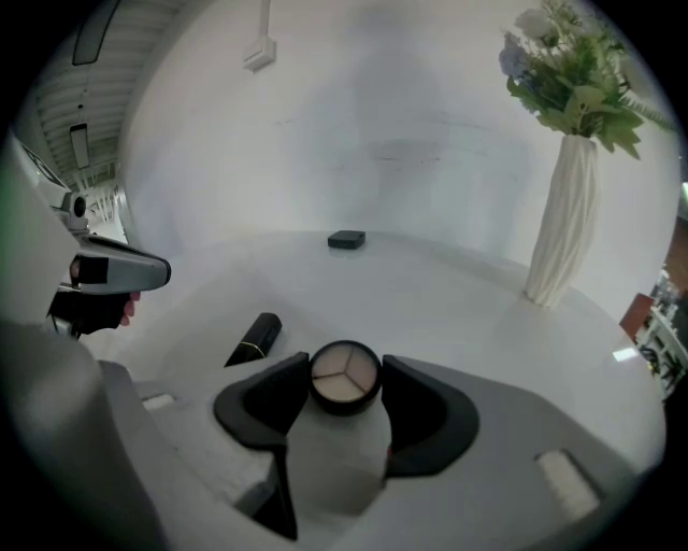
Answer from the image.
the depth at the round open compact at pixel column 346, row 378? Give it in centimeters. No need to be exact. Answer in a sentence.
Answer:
The camera sees the round open compact at pixel column 346, row 378 at a depth of 9 cm.
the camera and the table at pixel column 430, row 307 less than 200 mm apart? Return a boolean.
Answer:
true
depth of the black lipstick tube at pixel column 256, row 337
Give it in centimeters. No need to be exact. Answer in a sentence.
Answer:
The black lipstick tube at pixel column 256, row 337 is at a depth of 12 cm.
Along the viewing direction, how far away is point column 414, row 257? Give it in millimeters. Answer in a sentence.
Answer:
The depth of point column 414, row 257 is 269 mm.
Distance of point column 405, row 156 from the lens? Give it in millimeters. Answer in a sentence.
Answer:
The camera is separated from point column 405, row 156 by 295 mm.
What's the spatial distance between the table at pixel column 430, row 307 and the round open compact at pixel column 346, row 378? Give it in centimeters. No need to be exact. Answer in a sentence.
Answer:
The real-world distance between the table at pixel column 430, row 307 and the round open compact at pixel column 346, row 378 is approximately 12 cm.
